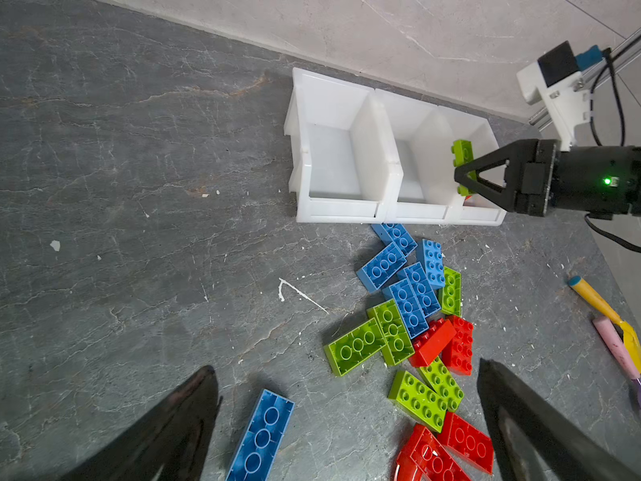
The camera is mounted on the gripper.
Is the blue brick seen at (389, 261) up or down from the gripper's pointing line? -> Down
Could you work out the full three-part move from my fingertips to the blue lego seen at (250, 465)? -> 3.3 in to the left, then 7.0 in down, then 2.3 in forward
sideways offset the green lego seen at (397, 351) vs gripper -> 2.2 in to the right
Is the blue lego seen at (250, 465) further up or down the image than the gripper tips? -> Down
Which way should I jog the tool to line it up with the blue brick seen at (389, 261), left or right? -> Right
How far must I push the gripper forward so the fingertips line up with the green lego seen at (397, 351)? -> Approximately 6.4 in
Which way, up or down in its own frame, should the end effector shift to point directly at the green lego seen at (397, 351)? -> Down
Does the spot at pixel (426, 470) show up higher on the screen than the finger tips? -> No
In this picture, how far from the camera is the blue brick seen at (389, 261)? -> Approximately 14.1 in
